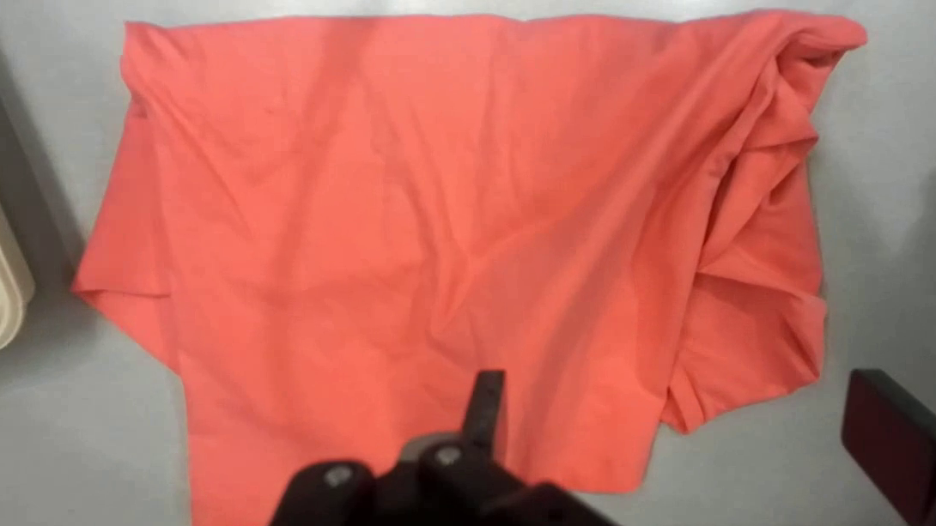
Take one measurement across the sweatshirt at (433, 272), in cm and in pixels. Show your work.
Actual span ≈ 41.9 cm
Endpoints: (75, 278), (820, 267)
Span in the image = √((820 - 75)² + (278 - 267)²) = 745 px
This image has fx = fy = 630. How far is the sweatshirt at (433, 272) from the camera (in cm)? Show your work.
Distance = focal length × actual span / span in the image = 630 × 41.9 / 745 = 35.4 cm
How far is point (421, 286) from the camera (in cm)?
36.3
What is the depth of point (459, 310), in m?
0.355
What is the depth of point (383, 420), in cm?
37.7
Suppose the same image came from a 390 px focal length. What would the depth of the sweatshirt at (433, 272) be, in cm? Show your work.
Distance = focal length × actual span / span in the image = 390 × 41.9 / 745 = 21.9 cm
